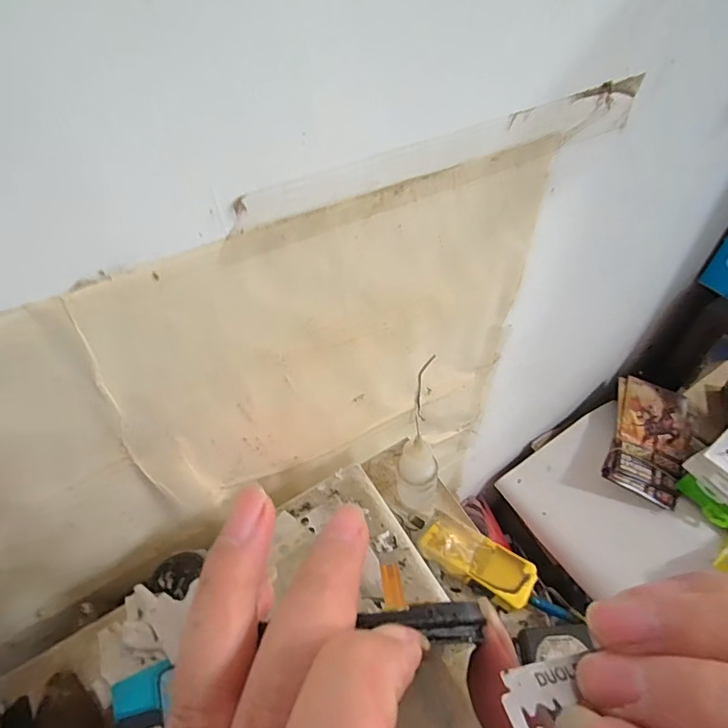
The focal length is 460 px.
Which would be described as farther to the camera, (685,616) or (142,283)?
(142,283)

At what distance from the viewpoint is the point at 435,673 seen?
248 millimetres

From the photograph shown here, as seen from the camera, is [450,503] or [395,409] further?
[395,409]

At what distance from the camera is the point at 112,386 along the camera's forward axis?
32.2cm

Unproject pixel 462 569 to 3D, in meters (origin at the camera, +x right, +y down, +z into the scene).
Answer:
(0.079, 0.165, 0.370)

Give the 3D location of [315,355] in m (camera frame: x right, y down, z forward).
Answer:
(-0.043, -0.008, 0.411)

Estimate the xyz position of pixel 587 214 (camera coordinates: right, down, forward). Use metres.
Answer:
(0.327, -0.219, 0.673)

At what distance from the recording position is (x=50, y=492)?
0.360 meters

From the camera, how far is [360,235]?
0.350 meters

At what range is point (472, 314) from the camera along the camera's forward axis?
1.619ft

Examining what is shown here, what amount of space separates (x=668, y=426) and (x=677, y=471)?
8.7 centimetres

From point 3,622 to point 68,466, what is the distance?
0.208m

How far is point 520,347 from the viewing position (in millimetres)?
849

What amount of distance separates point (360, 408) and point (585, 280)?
0.492m

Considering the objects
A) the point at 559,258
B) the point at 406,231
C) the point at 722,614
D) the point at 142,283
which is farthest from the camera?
the point at 559,258

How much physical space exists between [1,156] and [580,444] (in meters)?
0.986

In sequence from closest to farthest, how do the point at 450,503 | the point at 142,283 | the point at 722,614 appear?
1. the point at 722,614
2. the point at 142,283
3. the point at 450,503

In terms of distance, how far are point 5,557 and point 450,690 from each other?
0.366 meters

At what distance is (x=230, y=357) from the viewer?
1.199 feet

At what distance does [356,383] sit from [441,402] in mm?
156

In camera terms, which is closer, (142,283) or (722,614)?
(722,614)

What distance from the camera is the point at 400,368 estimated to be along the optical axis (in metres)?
0.490

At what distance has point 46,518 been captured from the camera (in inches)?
14.91
